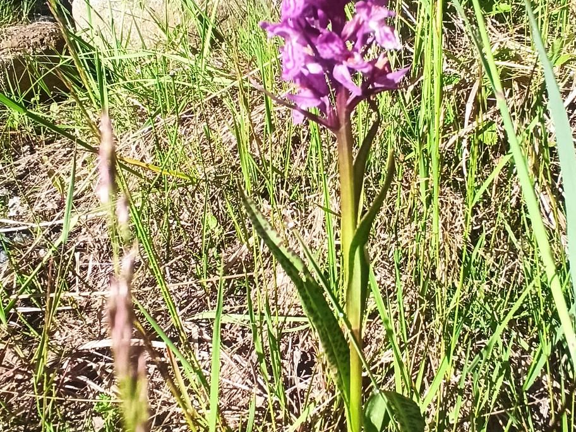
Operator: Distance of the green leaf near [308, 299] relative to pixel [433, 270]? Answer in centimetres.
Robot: 12.8
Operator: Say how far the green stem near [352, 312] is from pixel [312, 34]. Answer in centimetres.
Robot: 8.9
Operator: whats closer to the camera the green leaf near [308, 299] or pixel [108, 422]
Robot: green leaf near [308, 299]
